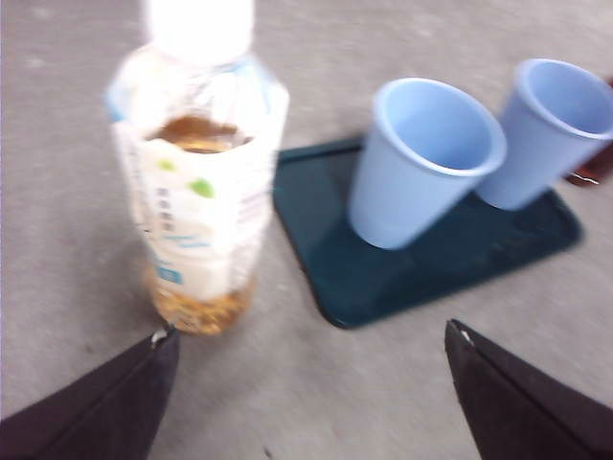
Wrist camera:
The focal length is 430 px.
Q1. Say the cap located at 201,33 is blown leftward. Does it drift toward the edge or the middle of the image?
A1. the edge

Q2. Pushing the cap located at 201,33 from its left side in the image, would it travel toward the edge or the middle of the photo?
A2. the middle

Q3. Which image half, right or left, should the arm drop a lid in so it is on the other side from the bottle located at 196,107?
A3. right

Q4. If you rotated this photo by 180 degrees, would the cap located at 201,33 be the higher of the two, compared with the bottle located at 196,107?
A4. no

